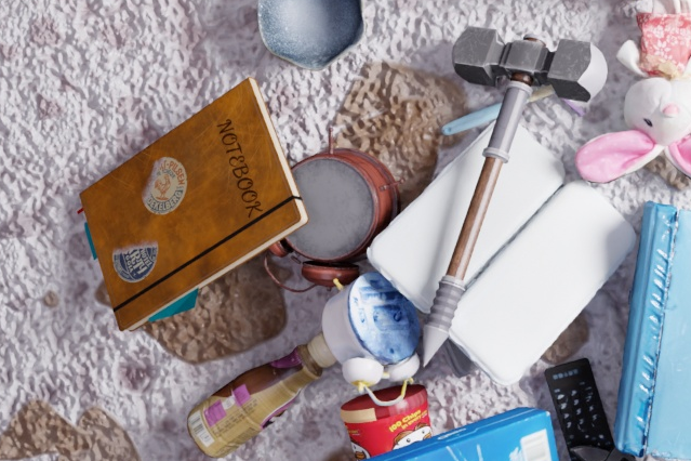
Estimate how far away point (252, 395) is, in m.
0.964
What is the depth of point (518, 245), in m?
0.910
